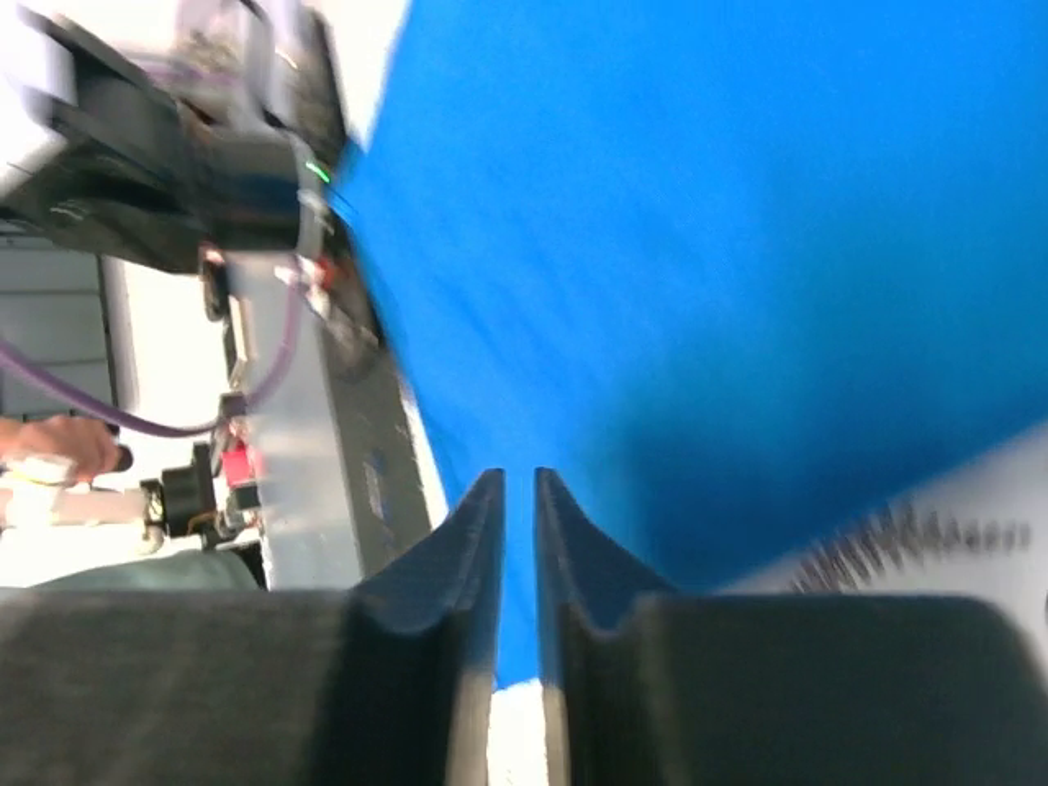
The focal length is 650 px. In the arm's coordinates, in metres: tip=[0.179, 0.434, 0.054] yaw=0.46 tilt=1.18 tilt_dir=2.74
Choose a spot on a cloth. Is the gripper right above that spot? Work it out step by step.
Cloth: pixel (708, 254)
Going straight down, the gripper lands at: (609, 470)
Gap right in the image ≈ 0.034 m
Gap up in the image ≈ 0.050 m
Image right, in the arm's axes = (cos(yaw), sin(yaw)) = (cos(0.46), sin(0.46)) = (0.896, 0.444)
Image up, in the arm's axes = (-sin(yaw), cos(yaw)) = (-0.444, 0.896)
Move = gap right * image right + gap up * image up = 0.034 * (0.896, 0.444) + 0.050 * (-0.444, 0.896) = (0.008, 0.060) m
Goal = tip + move = (0.179, 0.434) + (0.008, 0.060) = (0.187, 0.494) m
Distance to move = sqrt(0.008^2 + 0.060^2) = 0.061 m
Lined up (within 0.02 m)? 0.061 >= 0.02, so no
